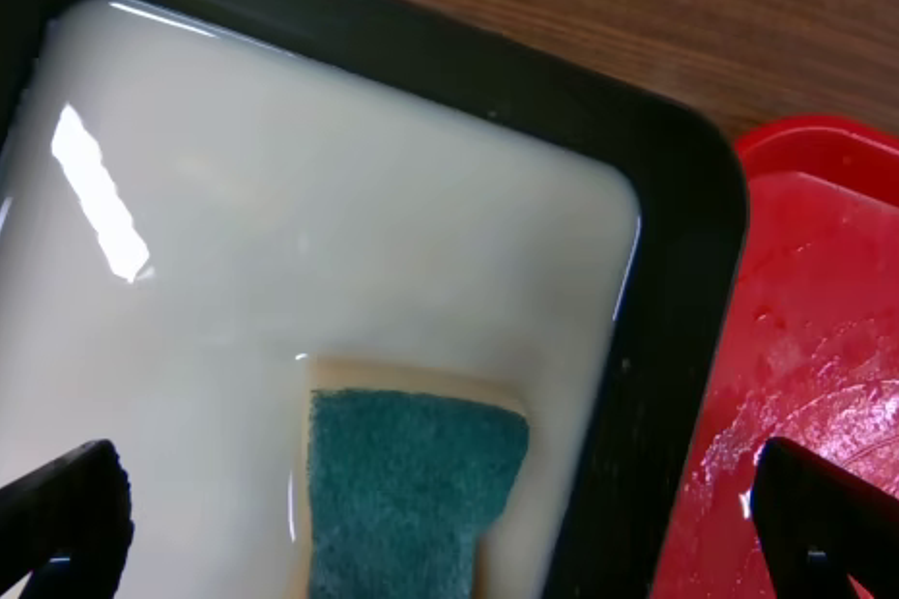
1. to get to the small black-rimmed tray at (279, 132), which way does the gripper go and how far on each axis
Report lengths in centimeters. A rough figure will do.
4 to the left, then 3 up, then 10 forward
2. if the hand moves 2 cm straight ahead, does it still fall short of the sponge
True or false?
True.
